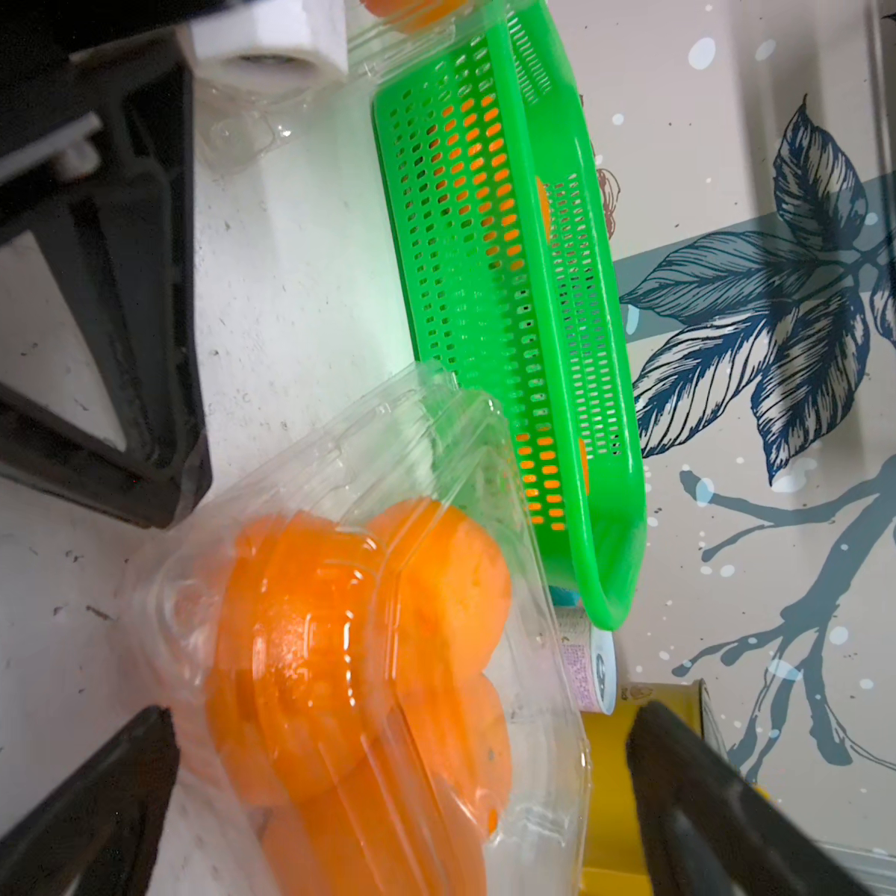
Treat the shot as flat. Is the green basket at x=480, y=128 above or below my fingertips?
above
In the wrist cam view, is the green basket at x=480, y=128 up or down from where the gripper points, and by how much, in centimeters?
up 10.8cm
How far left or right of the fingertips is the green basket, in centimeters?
right 3.8cm
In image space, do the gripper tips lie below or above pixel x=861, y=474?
below
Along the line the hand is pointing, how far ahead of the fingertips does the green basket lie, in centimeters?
24.7cm
